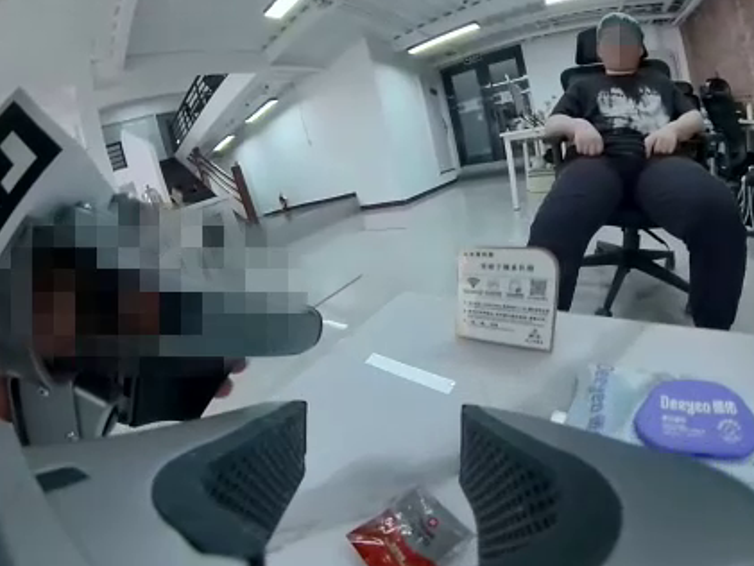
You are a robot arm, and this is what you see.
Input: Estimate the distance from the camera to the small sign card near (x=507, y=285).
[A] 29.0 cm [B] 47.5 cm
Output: A
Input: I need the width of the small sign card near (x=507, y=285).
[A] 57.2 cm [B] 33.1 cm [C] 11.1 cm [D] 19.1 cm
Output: C
